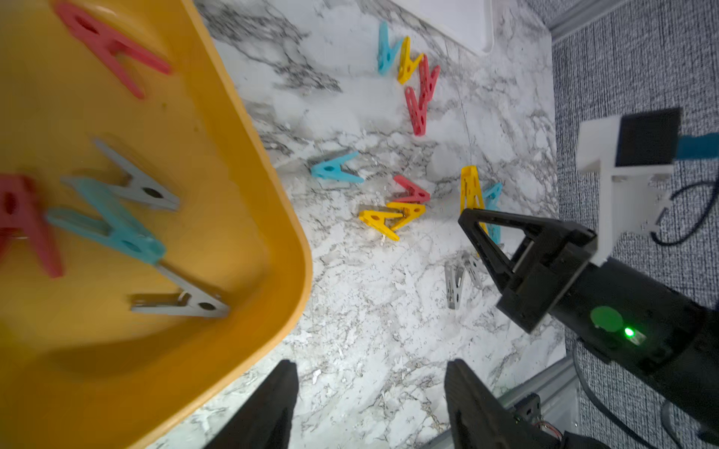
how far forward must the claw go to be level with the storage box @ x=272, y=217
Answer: Approx. 98 mm
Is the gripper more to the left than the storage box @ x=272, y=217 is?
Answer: No
